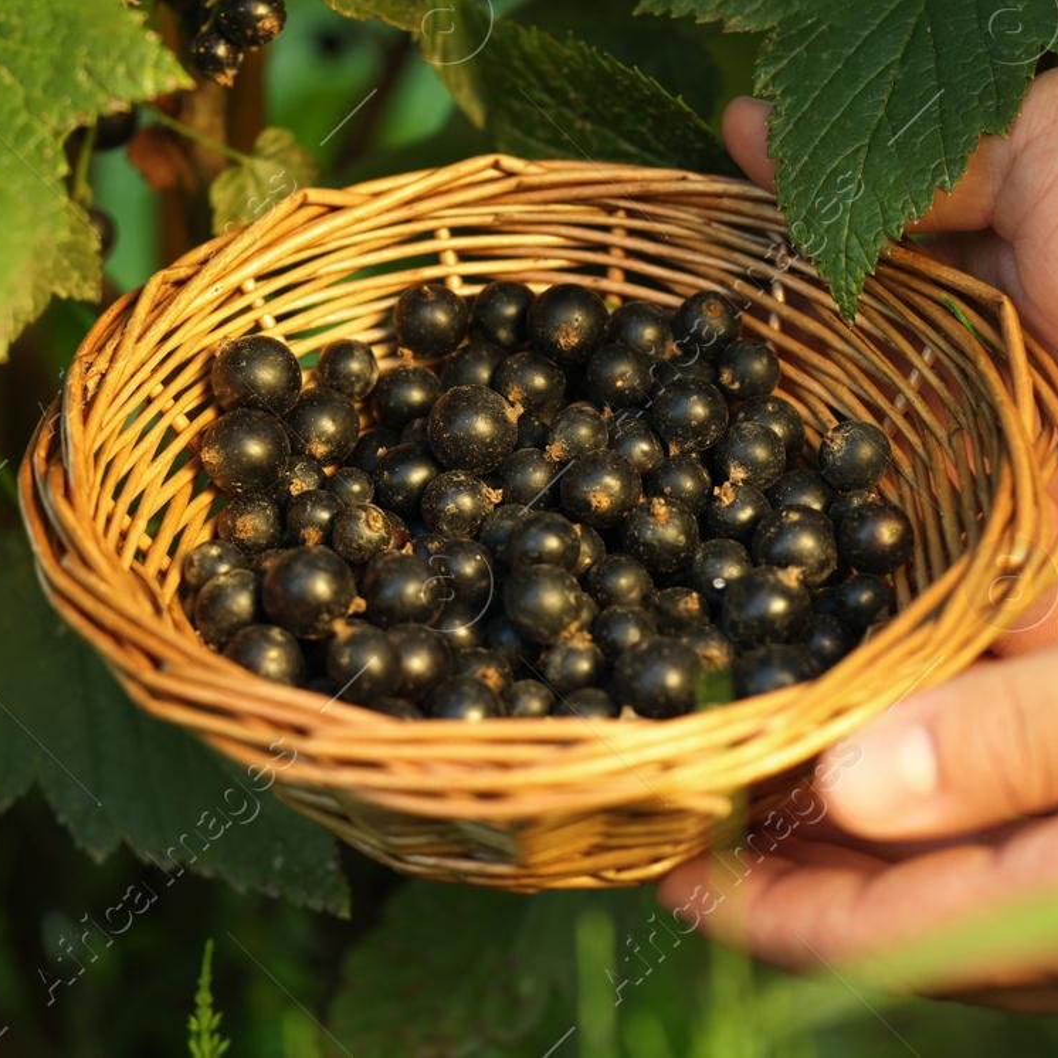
**Question:** Along its longest axis, how long is the pile of blackcurrants @ (539,512)? Report lengths in inches.
**Answer:** 5.0 inches

**Question:** How much distance separates the camera from the green leaf @ (921,2)? Report lengths in inches.
**Answer:** 15.2 inches

**Question:** What is the depth value of the pile of blackcurrants @ (539,512)? Report lengths in inches.
**Answer:** 16.2 inches

